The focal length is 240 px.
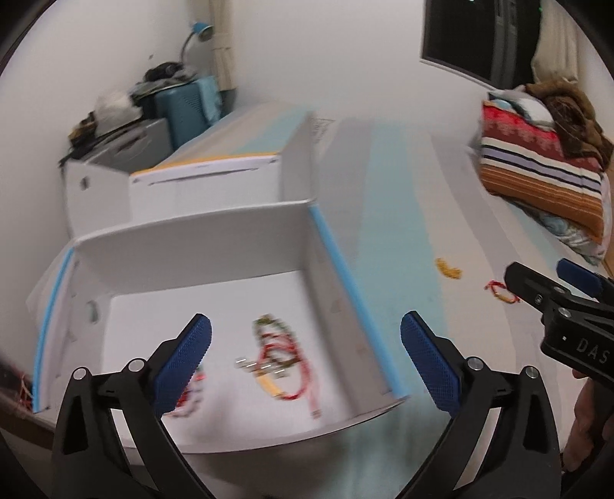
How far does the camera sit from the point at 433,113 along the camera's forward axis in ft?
3.029

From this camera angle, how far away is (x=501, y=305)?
1.025 ft

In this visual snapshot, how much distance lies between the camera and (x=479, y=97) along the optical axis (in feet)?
2.528

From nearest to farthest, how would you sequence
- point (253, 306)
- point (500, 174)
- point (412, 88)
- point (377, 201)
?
1. point (253, 306)
2. point (377, 201)
3. point (500, 174)
4. point (412, 88)

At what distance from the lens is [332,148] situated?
2.566 ft

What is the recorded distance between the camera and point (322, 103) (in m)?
1.041

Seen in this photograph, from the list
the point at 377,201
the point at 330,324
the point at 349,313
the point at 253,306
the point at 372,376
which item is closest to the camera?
the point at 372,376

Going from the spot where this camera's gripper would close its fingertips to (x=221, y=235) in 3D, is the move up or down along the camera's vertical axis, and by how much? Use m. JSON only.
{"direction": "up", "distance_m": 0.055}

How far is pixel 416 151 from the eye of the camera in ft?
2.729

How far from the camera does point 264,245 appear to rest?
0.985 feet

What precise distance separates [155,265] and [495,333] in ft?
1.717

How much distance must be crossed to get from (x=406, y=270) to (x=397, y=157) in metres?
0.572

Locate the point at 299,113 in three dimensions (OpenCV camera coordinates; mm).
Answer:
(-27, -673, 1004)

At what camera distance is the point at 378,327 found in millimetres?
293

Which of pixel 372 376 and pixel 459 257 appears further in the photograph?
pixel 459 257

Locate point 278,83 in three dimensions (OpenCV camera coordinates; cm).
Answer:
(-14.2, -88.7, 100.5)

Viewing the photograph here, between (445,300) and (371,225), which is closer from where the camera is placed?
(445,300)

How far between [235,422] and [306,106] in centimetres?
129.1

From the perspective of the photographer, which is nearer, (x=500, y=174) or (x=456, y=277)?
(x=456, y=277)

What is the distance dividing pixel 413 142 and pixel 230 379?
1.077 metres

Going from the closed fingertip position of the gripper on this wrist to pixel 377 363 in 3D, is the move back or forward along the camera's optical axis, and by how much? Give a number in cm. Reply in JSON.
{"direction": "forward", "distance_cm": 2.6}

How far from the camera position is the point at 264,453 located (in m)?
0.179

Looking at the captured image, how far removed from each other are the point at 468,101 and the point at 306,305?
1298 mm

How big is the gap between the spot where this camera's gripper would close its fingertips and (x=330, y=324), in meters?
0.146

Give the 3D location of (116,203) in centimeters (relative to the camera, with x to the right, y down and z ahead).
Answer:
(-36.0, -9.3, 33.6)

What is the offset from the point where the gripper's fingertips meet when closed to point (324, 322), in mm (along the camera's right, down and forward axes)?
(24, 54, 161)

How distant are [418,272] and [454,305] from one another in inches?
3.33
